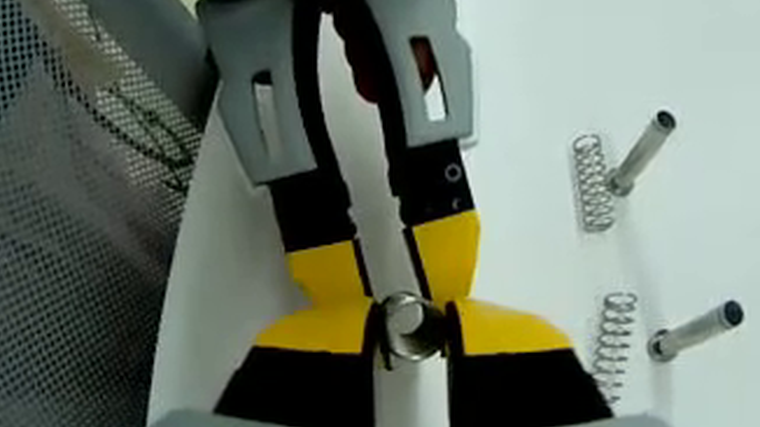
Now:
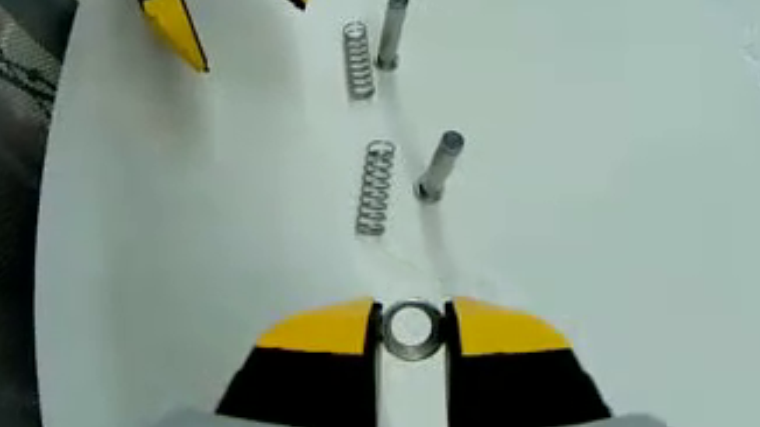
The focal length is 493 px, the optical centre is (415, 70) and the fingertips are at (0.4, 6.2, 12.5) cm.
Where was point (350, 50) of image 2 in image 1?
[580, 162]
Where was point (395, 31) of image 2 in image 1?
[649, 153]
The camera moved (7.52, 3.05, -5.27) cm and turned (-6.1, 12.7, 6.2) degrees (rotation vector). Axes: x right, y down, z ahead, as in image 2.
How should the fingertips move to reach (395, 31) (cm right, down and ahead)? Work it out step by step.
Match in image 1: (649, 153)
Lens distortion: too large to triangulate
Depth by eye ≈ 29.1 cm
Right of the camera = (x − centre x) × depth / focal length = (395 − 415) × 29.1 / 493 = -1.2 cm
Down from the camera = (y − centre y) × depth / focal length = (31 − 70) × 29.1 / 493 = -2.3 cm
From the fingertips = (right, down, depth) − fingertips = (-1.2, -2.3, 29.1) − (0.4, 6.2, 12.5) = (-1.6, -8.5, 16.6) cm
Between the fingers? no
